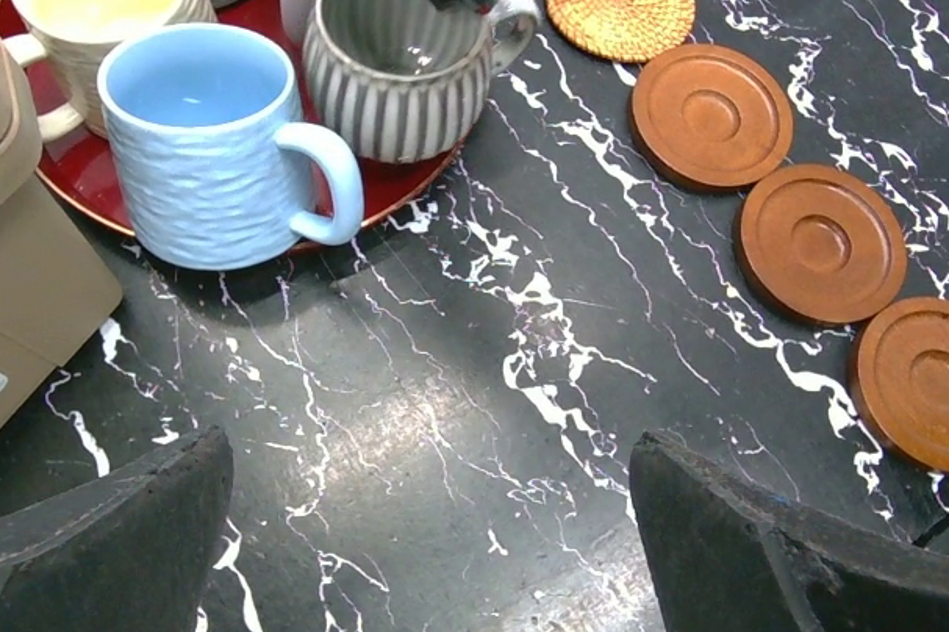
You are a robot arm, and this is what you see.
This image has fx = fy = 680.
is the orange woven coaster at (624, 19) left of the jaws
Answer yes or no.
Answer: No
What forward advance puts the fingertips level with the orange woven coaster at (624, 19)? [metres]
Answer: 0.40 metres
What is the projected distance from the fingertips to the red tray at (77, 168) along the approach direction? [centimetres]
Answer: 26 centimetres
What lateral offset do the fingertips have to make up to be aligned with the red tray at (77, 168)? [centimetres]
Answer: Left: 22 centimetres
